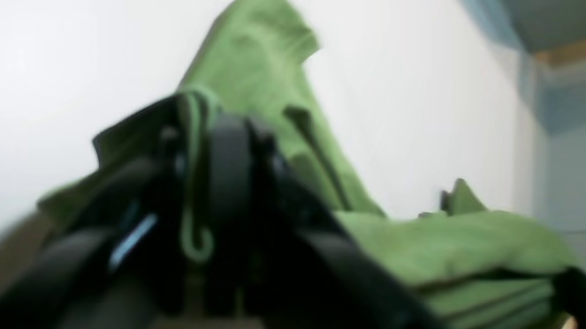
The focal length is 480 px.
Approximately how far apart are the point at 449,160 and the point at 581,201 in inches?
14.38

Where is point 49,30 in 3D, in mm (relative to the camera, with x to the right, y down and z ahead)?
(-136, -76, 252)

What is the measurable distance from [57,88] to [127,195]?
0.198 metres

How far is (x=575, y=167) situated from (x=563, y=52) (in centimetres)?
21.8

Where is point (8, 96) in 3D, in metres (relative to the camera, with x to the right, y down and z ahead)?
(-0.147, -0.036, 0.228)

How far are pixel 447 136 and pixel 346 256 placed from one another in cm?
56.0

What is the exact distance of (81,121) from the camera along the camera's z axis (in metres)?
0.257

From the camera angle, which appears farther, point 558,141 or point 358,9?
point 558,141

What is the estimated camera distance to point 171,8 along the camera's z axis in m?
0.322

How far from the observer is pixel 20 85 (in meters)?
0.234

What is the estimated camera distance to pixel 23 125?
23.1 cm

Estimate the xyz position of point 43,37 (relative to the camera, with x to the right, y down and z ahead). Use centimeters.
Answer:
(-13.8, -7.1, 24.8)

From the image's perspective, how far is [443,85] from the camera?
62.7cm

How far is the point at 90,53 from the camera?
0.269m

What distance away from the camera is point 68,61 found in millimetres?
258

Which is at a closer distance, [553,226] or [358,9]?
[358,9]

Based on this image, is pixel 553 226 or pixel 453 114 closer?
pixel 453 114

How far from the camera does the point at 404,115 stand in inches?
21.22

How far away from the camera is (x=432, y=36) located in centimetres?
63.0

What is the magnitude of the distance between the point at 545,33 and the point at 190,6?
0.751 m

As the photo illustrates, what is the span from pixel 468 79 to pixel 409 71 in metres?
0.158
